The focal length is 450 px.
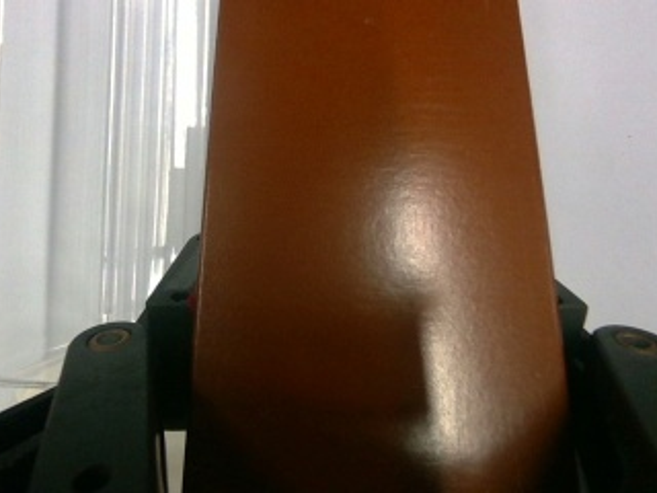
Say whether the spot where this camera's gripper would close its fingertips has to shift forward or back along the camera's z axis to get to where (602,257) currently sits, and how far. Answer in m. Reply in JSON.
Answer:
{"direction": "forward", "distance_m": 0.093}

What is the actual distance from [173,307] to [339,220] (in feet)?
0.109

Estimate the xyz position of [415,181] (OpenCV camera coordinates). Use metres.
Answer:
(0.015, -0.011, 0.076)

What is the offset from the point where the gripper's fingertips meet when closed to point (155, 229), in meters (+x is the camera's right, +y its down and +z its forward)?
(-0.093, -0.015, 0.110)

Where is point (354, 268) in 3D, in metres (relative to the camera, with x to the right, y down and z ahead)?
(0.004, 0.003, 0.072)

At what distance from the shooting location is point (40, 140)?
0.230 m

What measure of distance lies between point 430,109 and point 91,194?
0.206m

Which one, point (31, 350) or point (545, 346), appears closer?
point (545, 346)

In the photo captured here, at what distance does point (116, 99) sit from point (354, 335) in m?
0.216

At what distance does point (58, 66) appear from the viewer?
231 millimetres

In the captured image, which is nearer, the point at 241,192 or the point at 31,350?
the point at 241,192

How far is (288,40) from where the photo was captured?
8.0 centimetres

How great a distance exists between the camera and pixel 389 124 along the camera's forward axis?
77 mm

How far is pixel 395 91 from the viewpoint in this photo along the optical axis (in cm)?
7.9

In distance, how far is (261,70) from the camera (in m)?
0.078

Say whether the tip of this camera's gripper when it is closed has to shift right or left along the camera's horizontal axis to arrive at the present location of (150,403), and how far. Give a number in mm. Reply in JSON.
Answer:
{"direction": "left", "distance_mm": 28}

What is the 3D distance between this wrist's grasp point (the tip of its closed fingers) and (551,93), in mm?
158

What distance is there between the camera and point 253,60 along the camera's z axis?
0.078m

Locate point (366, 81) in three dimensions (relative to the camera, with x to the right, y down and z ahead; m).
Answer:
(0.007, -0.029, 0.079)

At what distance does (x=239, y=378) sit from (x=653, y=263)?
8.22 inches

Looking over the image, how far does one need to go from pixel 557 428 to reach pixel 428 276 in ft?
0.098

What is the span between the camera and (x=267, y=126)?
0.251 ft

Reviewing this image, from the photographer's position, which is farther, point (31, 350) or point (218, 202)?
point (31, 350)

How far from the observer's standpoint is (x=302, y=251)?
7.2cm

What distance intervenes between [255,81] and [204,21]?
0.583 ft
